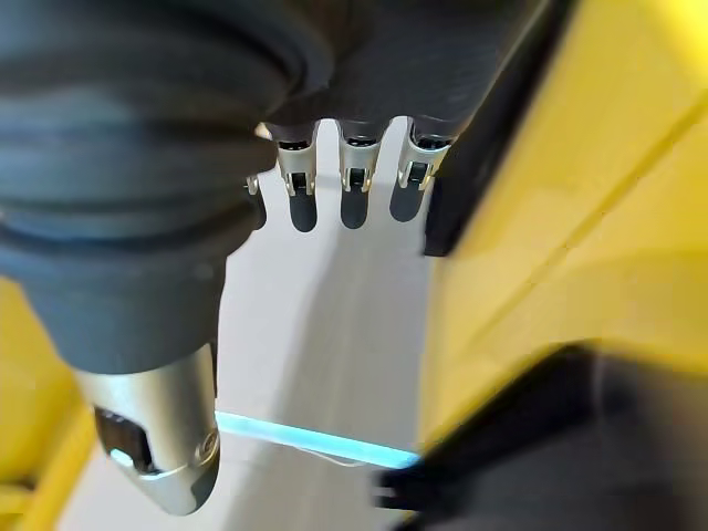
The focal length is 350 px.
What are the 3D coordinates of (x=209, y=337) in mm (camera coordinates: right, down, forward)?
(-29, 12, 78)

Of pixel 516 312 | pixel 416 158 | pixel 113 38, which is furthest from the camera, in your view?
pixel 516 312

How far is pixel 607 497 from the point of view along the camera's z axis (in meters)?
0.080

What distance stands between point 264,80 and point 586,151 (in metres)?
0.190

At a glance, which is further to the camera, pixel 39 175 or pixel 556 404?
pixel 556 404

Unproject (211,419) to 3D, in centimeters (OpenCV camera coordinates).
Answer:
(-3.2, 3.5, 8.8)

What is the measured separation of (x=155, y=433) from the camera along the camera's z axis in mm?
77

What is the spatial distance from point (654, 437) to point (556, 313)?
0.102 m

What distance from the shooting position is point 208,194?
0.192 ft

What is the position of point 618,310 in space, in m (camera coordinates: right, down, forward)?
(0.110, 0.011, 0.137)

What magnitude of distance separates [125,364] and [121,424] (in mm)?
15

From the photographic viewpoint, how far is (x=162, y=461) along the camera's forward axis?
8.0 cm

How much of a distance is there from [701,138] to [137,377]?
19.0 centimetres

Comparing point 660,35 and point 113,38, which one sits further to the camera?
point 660,35

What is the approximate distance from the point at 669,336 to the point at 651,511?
0.069 meters

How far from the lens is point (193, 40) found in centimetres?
4.4

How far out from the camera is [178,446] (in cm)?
8.1

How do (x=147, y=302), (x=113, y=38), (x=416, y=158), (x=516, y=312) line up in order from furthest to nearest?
(x=516, y=312) → (x=416, y=158) → (x=147, y=302) → (x=113, y=38)

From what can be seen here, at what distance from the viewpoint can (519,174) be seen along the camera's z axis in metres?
0.243

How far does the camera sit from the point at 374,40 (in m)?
0.067

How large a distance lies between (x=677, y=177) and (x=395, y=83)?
0.123 m

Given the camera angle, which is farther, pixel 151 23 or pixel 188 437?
pixel 188 437

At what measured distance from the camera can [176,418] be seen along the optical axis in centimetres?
7.9
